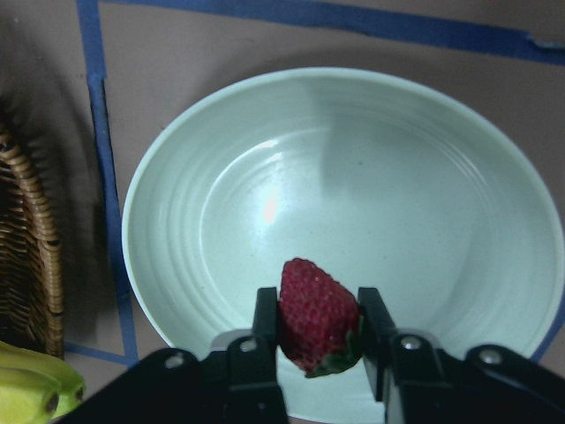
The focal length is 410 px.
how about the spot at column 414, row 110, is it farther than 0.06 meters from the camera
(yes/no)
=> yes
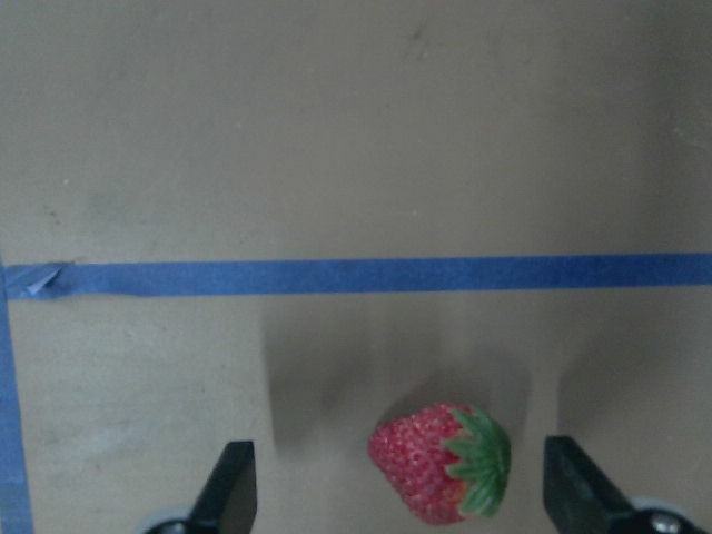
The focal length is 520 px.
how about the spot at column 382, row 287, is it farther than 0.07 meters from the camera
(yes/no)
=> yes
